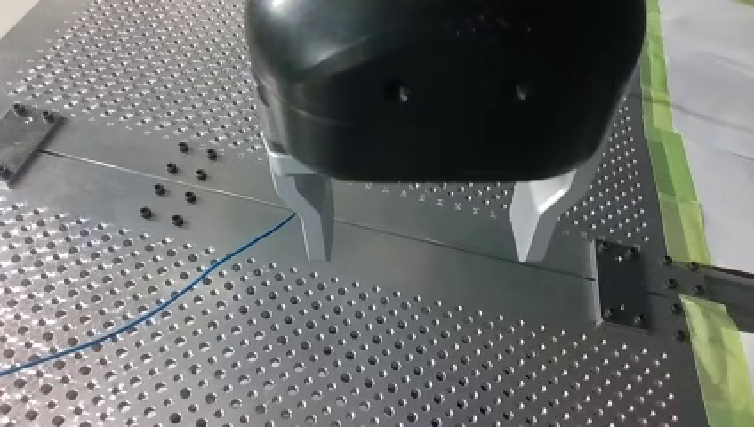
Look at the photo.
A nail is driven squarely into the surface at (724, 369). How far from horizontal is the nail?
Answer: Approx. 85 degrees
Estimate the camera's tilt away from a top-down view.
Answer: Approx. 39 degrees
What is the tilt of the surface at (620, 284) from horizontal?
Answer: Approx. 2 degrees
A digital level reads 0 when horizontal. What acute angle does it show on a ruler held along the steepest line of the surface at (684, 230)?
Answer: Approx. 0 degrees
